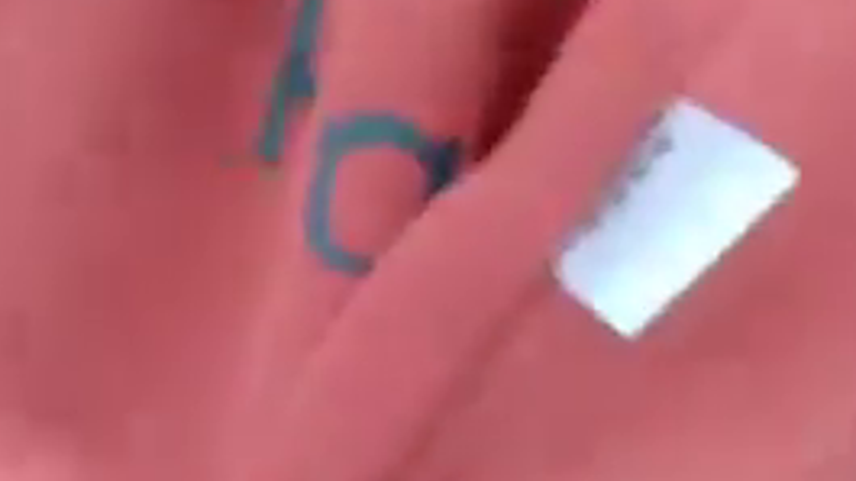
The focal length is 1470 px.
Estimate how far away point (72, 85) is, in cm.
14.0
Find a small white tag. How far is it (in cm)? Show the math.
Pixel: (670, 214)
Edge pixels: (598, 317), (743, 131)
Apparent size = √((743 − 598)² + (317 − 131)²) = 236 px
True size ≈ 2.3 cm
Distance = focal length × true size ÷ apparent size = 1470 × 2.3 ÷ 236 = 14.3 cm
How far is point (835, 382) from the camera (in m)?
0.150
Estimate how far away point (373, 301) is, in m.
0.142
